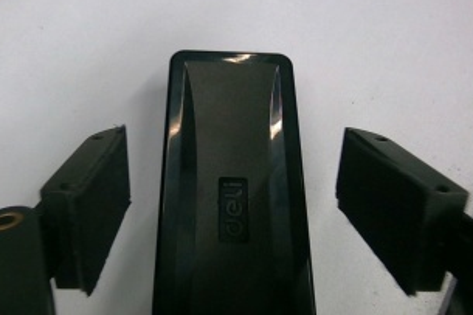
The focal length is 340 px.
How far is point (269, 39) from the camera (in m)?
0.175
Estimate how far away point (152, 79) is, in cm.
16.3
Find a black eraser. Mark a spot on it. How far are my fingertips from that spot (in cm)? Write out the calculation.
Where the fingertips would meet: pixel (233, 151), depth ≈ 11.4 cm
Black eraser: pixel (233, 191), depth ≈ 11.3 cm
Forward = object depth - fingertip depth = 11.3 - 11.4 = -0.1 cm
Right of the fingertips ≈ 0.0 cm
Down from the fingertips ≈ 1.4 cm
Straight-line distance = sqrt(forward^2 + right^2 + down^2) = sqrt((-0.1)^2 + 0.0^2 + 1.4^2) = 1.4 cm
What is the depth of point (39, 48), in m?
0.168
